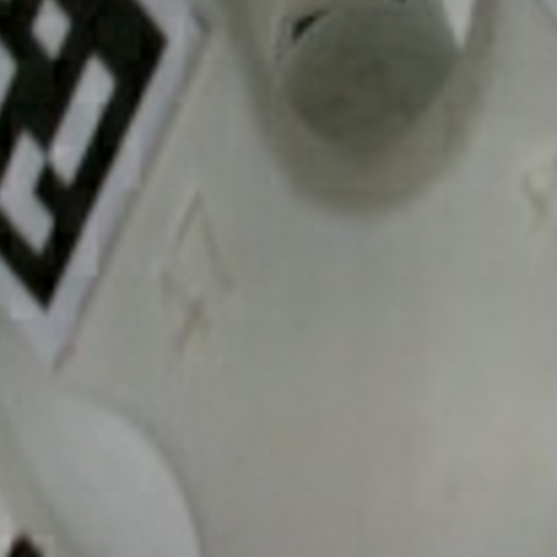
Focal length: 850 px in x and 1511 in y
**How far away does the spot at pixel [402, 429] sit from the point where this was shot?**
About 3.3 inches.

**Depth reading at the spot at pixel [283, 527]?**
Approximately 3.4 inches.

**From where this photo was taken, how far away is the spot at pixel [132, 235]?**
The camera is 3.2 inches from the spot at pixel [132, 235].

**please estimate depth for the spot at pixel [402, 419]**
About 3.3 inches.

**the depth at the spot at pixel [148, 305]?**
About 3.3 inches.

